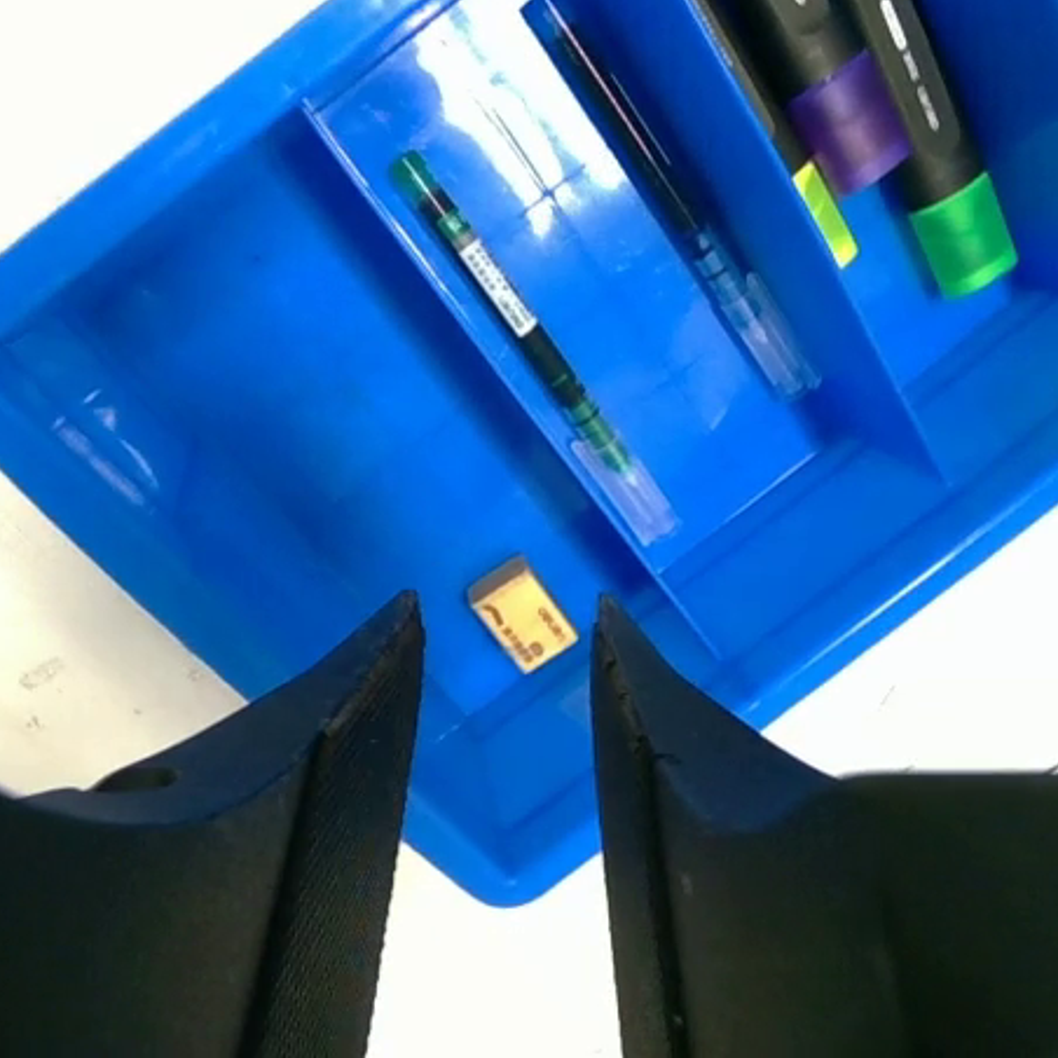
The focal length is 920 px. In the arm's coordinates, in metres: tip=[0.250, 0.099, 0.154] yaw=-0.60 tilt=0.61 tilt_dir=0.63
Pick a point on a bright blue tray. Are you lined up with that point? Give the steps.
Bright blue tray: at (232, 368)
Spot straight below the gripper: (418, 424)
Gap right in the picture ≈ -0.053 m
Gap up in the picture ≈ 0.019 m
Picture right, in the arm's axes = (cos(yaw), sin(yaw)) = (cos(-0.60), sin(-0.60)) = (0.825, -0.565)
Picture up, in the arm's axes = (-sin(yaw), cos(yaw)) = (0.565, 0.825)
Move = gap right × picture right + gap up × picture up = -0.053 × (0.825, -0.565) + 0.019 × (0.565, 0.825) = (-0.033, 0.046) m
Goal = tip + move = (0.250, 0.099) + (-0.033, 0.046) = (0.217, 0.145) m
Length of the move = √((-0.033)² + 0.046²) = 0.057 m
Lined up (within 0.02 m)? 0.057 ≥ 0.02, so no
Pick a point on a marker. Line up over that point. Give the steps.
Marker: at (827, 80)
Spot straight below the gripper: (418, 424)
Gap right in the picture ≈ 0.113 m
Gap up in the picture ≈ 0.098 m
Picture right, in the arm's axes = (cos(yaw), sin(yaw)) = (cos(-0.60), sin(-0.60)) = (0.825, -0.565)
Picture up, in the arm's axes = (-sin(yaw), cos(yaw)) = (0.565, 0.825)
Move = gap right × picture right + gap up × picture up = 0.113 × (0.825, -0.565) + 0.098 × (0.565, 0.825) = (0.149, 0.017) m
Goal = tip + move = (0.250, 0.099) + (0.149, 0.017) = (0.399, 0.116) m
Length of the move = √(0.149² + 0.017²) = 0.150 m
Lined up before moving (within 0.02 m)? 0.150 ≥ 0.02, so no
